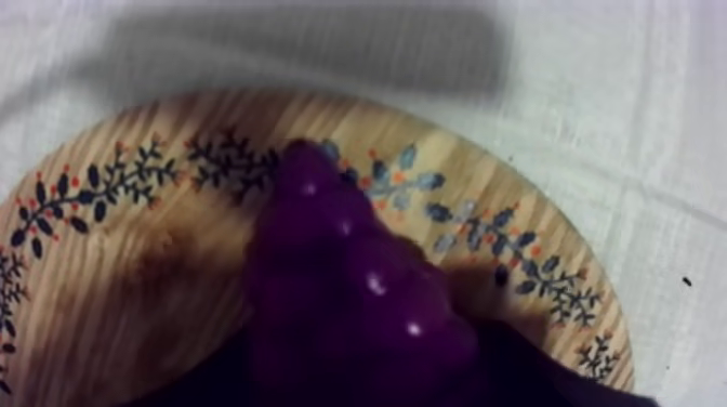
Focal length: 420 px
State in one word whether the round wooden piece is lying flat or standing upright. Flat
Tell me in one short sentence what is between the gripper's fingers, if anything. A shiny, bumpy purple object that looks like a bunch of grapes is between the fingers.
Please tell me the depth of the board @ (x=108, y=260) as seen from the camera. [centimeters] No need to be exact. Approximately 13 cm.
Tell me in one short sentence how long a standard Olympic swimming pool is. A standard Olympic swimming pool is 50 metres long.
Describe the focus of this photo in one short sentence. The photo is soft and blurry, with little fine detail.
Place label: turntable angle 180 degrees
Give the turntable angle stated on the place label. 180 degrees
